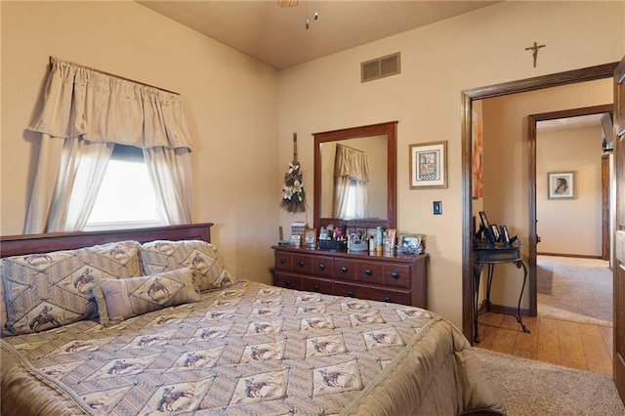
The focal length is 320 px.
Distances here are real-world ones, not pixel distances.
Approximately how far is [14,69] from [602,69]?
12.9ft

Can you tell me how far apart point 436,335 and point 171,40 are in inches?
121

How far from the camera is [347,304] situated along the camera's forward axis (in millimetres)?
1952

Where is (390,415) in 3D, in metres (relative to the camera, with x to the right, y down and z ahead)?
(0.25, 0.67, 1.03)

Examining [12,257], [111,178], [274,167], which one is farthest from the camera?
[274,167]

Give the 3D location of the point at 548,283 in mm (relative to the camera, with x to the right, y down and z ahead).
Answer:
(3619, 1161, 4852)

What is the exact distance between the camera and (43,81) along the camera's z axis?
206 cm

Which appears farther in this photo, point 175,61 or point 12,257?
point 175,61

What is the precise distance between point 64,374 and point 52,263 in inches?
32.7

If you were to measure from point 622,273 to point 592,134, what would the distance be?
258 inches

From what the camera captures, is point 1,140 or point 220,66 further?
point 220,66

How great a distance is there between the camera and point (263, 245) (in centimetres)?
371

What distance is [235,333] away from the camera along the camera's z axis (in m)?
1.54

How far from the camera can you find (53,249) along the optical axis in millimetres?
1980

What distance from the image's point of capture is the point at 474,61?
2740 mm

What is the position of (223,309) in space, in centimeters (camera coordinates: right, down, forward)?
(-54, 61, 191)

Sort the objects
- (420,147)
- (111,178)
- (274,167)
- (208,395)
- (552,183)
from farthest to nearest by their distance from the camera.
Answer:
(552,183) → (274,167) → (420,147) → (111,178) → (208,395)

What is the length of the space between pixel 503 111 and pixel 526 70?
1438 millimetres

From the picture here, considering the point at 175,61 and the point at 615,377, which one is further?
the point at 175,61

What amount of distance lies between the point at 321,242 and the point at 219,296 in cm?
134

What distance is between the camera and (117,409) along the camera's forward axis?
38.0 inches

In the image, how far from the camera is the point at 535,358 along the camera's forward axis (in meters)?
2.62

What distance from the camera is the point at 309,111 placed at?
372cm
